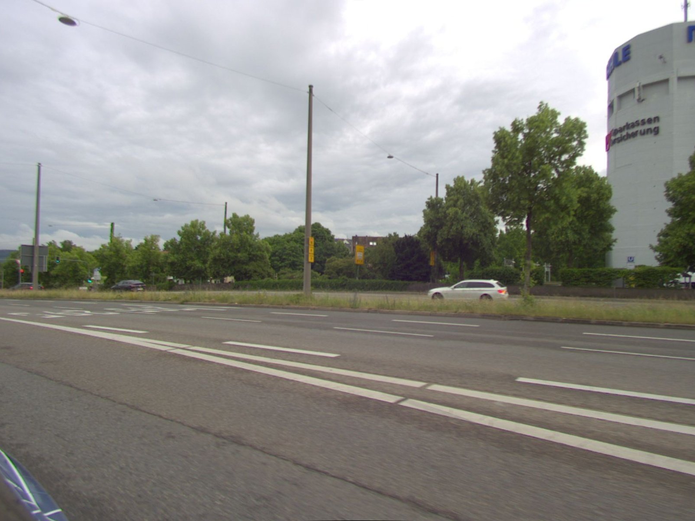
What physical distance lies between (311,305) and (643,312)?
14.4m

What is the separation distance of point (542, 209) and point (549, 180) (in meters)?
1.13

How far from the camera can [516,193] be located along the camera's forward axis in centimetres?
1715

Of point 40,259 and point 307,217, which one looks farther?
point 40,259

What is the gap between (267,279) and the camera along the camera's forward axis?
54323mm

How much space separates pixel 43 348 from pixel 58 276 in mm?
86259

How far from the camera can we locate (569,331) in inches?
473

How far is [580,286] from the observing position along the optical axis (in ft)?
115

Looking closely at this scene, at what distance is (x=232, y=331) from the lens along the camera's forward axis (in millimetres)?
11612

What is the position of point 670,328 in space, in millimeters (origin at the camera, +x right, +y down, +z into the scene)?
(10374, 2128, 13606)

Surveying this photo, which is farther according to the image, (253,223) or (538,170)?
(253,223)

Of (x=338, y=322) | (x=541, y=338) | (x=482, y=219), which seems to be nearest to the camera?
(x=541, y=338)

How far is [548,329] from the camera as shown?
41.6 ft

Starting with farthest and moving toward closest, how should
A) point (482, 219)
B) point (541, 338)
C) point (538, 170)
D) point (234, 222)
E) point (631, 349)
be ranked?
point (234, 222), point (482, 219), point (538, 170), point (541, 338), point (631, 349)

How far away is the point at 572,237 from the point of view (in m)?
34.6

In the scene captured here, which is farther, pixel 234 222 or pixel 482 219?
pixel 234 222

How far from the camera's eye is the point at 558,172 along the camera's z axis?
59.4 ft

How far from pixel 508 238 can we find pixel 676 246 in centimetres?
3884

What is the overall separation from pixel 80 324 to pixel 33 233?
1297 inches

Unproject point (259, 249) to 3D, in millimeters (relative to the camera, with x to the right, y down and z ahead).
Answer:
(-10751, -1295, 53626)

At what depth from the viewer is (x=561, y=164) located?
18.0 metres

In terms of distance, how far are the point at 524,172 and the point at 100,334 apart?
1684cm

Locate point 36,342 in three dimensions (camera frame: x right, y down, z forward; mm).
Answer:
(-6917, 1782, 9900)
